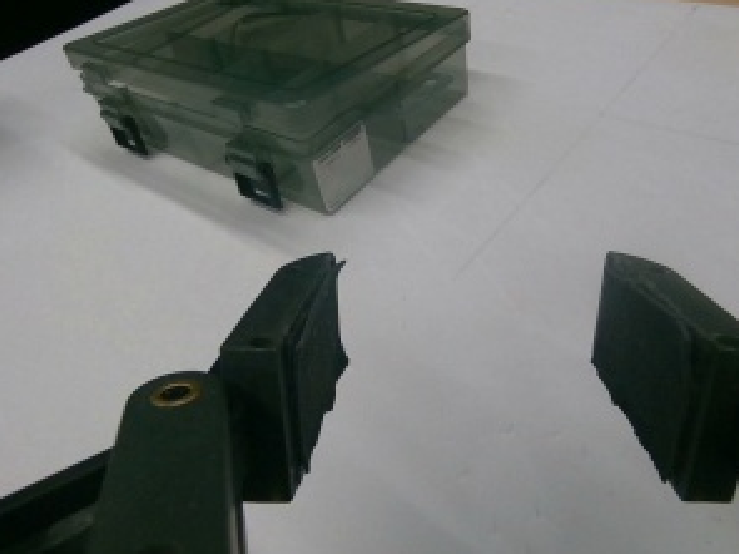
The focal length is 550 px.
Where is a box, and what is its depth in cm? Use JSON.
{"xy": [341, 96], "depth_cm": 23.5}
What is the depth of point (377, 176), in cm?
27.5
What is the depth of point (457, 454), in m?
0.169
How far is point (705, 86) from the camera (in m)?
0.291
